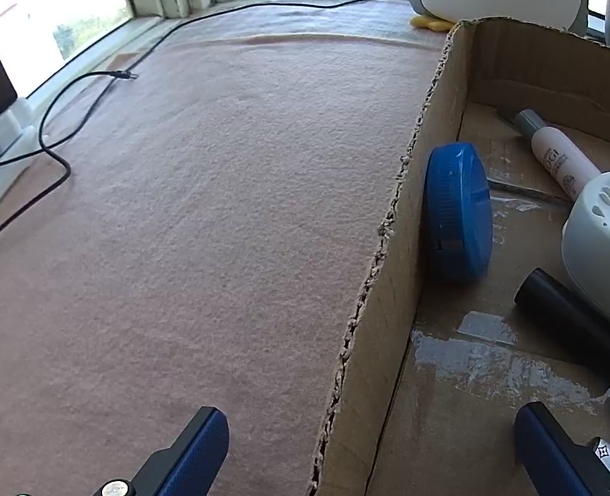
Say whether point (185, 187) sits closer to the lens than point (459, 196) does.
a: No
b: Yes
a
Can you tell me which is farther away, point (124, 309) or point (251, 135)?
a: point (251, 135)
b: point (124, 309)
a
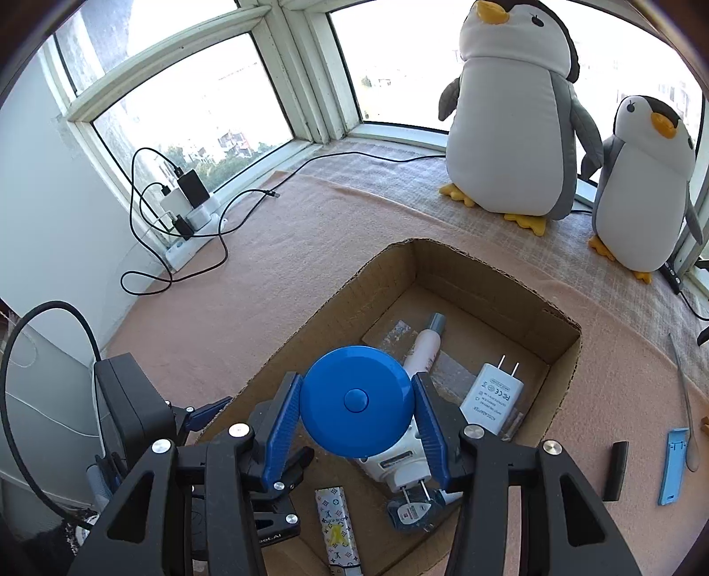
Say whether point (473, 160) sits closer to the lens than point (216, 263) does.
a: No
b: Yes
b
Can you tell me which is farther away, point (142, 268) or point (410, 320)?
a: point (142, 268)
b: point (410, 320)
a
